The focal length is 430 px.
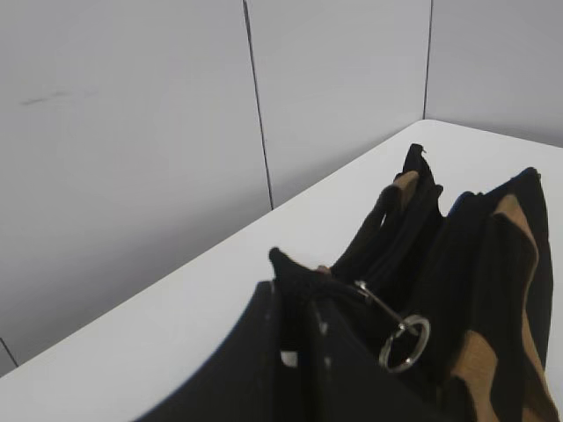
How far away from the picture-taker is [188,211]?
0.571 m

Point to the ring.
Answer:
[405, 344]

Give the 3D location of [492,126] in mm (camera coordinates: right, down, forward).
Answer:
(359, -125, 750)

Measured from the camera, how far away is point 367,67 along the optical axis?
0.683 m

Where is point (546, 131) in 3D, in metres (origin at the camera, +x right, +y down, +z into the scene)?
(0.421, -0.108, 0.698)

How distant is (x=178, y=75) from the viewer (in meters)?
0.492

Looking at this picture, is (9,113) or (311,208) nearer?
(9,113)

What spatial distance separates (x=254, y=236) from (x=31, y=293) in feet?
0.844

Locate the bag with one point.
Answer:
(493, 291)

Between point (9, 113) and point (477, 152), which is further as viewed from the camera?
point (477, 152)

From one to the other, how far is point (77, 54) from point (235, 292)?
0.942 ft

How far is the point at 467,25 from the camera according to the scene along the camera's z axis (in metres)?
0.703

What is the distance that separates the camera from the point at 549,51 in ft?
2.121

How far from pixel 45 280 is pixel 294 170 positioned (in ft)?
1.180

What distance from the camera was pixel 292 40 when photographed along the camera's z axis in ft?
1.885

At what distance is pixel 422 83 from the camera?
0.785 meters

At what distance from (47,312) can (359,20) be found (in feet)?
1.847

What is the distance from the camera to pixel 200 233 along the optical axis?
59.4 centimetres
